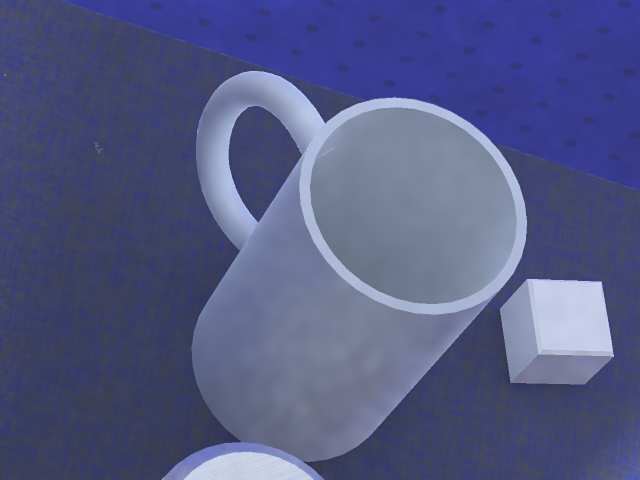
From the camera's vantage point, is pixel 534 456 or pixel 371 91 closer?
pixel 534 456

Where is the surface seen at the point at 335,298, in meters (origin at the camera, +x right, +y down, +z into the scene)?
(0.004, 0.016, 0.648)

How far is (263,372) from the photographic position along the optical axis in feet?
2.29

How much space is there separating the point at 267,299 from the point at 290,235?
30 millimetres

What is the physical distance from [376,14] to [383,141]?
0.68 meters

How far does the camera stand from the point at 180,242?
0.76 meters

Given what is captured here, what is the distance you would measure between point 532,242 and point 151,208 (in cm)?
12.9

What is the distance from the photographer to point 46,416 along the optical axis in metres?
0.72

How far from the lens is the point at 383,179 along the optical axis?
706 millimetres

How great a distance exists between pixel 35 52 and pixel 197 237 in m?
0.08

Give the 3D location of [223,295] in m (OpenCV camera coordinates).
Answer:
(-0.028, 0.016, 0.713)

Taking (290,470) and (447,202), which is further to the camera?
(447,202)

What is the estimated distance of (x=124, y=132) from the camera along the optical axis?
76.9 centimetres

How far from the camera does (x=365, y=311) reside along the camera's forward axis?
2.119 ft

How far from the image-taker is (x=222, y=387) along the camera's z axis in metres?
0.72

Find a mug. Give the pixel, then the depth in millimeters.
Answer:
[389, 225], 725 millimeters

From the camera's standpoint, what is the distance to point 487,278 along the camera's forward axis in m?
0.68
